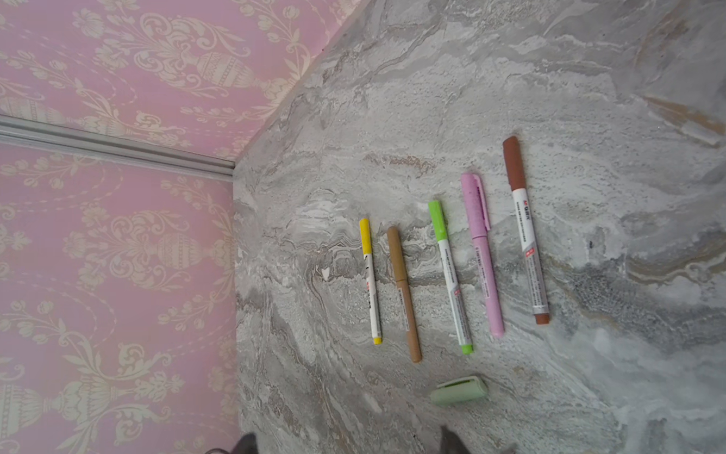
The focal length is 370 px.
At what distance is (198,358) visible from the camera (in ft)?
2.61

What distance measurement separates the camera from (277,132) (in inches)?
27.44

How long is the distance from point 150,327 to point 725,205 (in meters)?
0.88

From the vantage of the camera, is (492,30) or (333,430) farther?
(333,430)

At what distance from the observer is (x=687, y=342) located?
0.22 meters

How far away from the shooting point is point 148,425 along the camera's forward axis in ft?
2.31

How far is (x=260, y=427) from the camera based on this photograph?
0.66 m

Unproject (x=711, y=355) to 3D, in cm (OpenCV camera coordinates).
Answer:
(19.5, 6.8, 21.3)

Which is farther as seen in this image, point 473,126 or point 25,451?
point 25,451

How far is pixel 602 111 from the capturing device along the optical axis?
270 millimetres

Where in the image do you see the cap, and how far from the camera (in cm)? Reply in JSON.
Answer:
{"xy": [458, 390], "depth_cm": 32.7}

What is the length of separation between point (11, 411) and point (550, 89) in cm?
90.1

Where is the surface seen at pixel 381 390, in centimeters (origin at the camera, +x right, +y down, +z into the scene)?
(2.0, 17.8, 41.7)

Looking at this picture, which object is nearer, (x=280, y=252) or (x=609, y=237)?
(x=609, y=237)

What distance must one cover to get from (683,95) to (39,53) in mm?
779

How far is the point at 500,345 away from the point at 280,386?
0.42 m

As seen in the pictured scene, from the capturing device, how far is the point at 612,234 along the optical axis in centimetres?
25.6

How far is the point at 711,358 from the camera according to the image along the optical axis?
0.698 feet
